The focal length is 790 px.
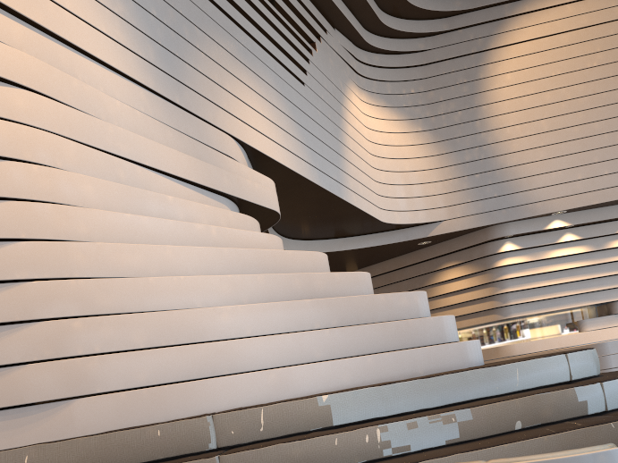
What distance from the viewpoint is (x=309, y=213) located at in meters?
9.06

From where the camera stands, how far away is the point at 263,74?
7002 mm

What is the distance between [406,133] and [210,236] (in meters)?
6.97

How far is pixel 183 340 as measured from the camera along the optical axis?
12.4 feet

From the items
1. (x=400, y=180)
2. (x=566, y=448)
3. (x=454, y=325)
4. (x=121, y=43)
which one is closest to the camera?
(x=566, y=448)

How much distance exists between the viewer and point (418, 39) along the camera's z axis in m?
11.4

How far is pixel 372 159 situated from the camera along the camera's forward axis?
34.4 feet

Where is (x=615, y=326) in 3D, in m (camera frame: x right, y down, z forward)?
(4.64, 1.46, 12.28)

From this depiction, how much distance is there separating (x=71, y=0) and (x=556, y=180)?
8.11 metres

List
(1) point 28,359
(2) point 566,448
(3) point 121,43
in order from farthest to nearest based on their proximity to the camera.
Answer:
(3) point 121,43, (2) point 566,448, (1) point 28,359

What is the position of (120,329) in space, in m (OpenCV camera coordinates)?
(-0.87, 0.45, 3.58)

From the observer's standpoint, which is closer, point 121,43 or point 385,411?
point 385,411

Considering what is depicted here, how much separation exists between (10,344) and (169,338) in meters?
0.77

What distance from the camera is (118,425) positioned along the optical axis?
3.43 meters

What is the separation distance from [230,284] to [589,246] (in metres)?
8.40

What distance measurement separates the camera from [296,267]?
484cm

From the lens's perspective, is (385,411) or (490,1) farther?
(490,1)

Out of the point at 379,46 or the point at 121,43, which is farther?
the point at 379,46

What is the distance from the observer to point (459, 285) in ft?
38.5

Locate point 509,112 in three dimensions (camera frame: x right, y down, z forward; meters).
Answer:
(2.67, -1.56, 11.18)

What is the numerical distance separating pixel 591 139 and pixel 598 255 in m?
1.63

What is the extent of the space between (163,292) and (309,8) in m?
5.98

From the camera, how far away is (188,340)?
3805 mm
